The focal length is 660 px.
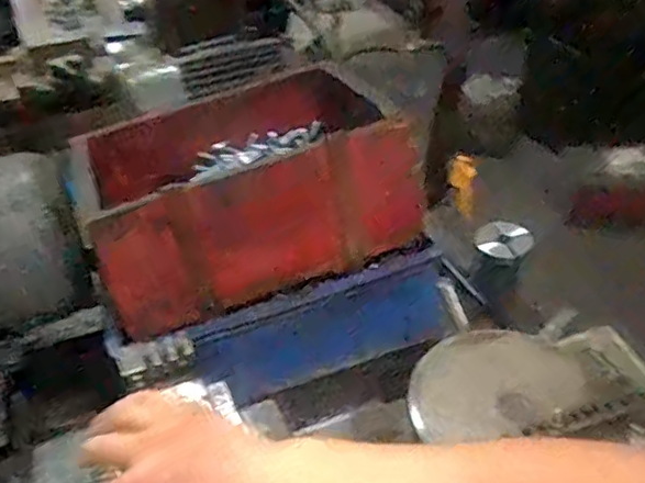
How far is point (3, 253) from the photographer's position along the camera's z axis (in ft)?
2.18

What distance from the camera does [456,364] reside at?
62.1cm

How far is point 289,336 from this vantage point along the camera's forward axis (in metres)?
0.78

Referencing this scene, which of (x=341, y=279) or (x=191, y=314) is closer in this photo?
(x=191, y=314)

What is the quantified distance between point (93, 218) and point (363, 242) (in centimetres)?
30.2

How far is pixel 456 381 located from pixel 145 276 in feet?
1.05

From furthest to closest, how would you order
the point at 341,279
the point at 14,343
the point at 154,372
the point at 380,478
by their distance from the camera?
the point at 341,279 > the point at 14,343 > the point at 154,372 > the point at 380,478

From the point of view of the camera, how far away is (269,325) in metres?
0.76

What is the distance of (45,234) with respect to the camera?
0.68 meters

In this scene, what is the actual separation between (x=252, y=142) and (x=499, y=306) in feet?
1.30

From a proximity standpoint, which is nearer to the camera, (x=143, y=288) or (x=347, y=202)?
(x=143, y=288)

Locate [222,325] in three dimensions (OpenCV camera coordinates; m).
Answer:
(-0.112, 0.094, 0.732)

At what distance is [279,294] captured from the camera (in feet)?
2.49

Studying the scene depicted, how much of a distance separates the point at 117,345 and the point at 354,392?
0.996 feet

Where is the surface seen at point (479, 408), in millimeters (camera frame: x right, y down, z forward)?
(141, 151, 599)

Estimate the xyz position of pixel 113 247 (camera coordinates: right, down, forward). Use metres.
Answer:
(-0.207, 0.006, 0.646)

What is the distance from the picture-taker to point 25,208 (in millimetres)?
675

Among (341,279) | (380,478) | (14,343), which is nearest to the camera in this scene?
(380,478)

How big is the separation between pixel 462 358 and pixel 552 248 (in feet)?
2.52

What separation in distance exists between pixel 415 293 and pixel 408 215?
4.10 inches

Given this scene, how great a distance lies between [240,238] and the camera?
70.9 centimetres

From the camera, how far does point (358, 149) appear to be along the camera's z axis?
70.8 cm

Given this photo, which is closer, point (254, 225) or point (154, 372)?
point (154, 372)
